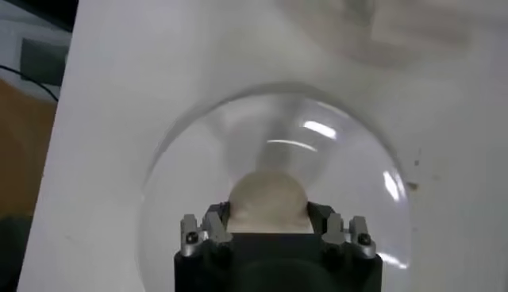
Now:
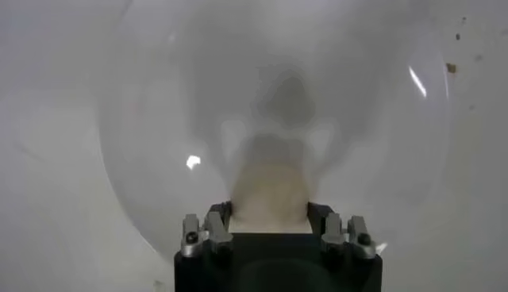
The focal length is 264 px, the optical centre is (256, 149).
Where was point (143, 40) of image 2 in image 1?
[178, 164]
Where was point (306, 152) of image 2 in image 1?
hidden
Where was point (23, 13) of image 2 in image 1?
[92, 138]
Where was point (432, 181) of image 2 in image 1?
[402, 278]
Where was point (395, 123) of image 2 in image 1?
[370, 229]
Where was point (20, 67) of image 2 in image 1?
[82, 175]
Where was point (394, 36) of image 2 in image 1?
[367, 165]
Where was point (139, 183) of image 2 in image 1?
[162, 272]
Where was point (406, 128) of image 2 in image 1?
[378, 234]
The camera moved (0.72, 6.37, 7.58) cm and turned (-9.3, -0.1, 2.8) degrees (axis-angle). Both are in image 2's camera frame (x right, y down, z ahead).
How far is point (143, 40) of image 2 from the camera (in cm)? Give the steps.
In image 1: (178, 164)
Lens distortion: small
With the camera's turn undone = (178, 164) rotated by (9.3, 0.1, -2.8) degrees = (178, 125)
Parallax in y = 125 − 40 = 85 px
Pixels from centre = 125 − 149 = -24 px
Depth = (focal length × move down − pixels from centre × move ahead) ÷ parallax = (264 × 6.37 − (-24) × 7.58) ÷ 85 = (1681.68 − (-181.92)) ÷ 85 = 1863.6 ÷ 85 = 21.9 cm
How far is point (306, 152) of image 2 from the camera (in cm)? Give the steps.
In image 1: hidden, so can't triangulate
Estimated depth ≈ 25.9 cm
